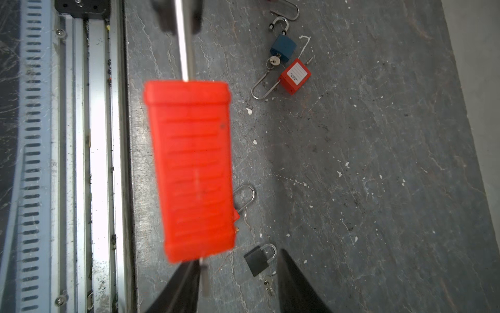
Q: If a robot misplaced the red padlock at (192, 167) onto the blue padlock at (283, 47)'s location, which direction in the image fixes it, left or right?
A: Left.
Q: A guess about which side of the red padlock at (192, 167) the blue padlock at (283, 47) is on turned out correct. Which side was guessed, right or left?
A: Right.
